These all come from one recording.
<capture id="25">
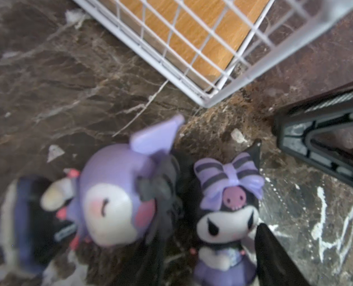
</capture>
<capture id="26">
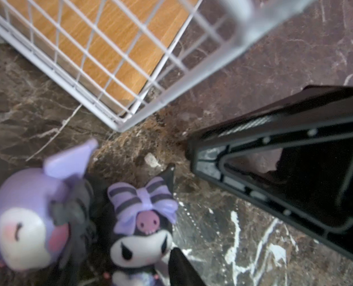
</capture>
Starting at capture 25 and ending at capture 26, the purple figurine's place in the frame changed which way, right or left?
Left
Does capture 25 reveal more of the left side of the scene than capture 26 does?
Yes
